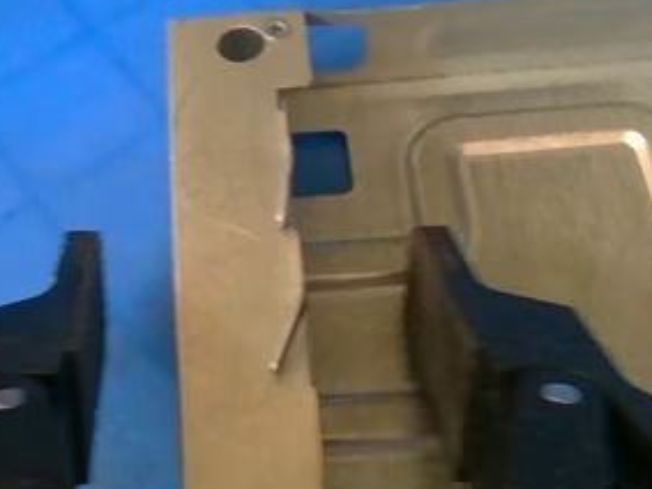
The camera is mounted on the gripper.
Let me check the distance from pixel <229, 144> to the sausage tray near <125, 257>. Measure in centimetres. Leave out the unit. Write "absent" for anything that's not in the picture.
absent
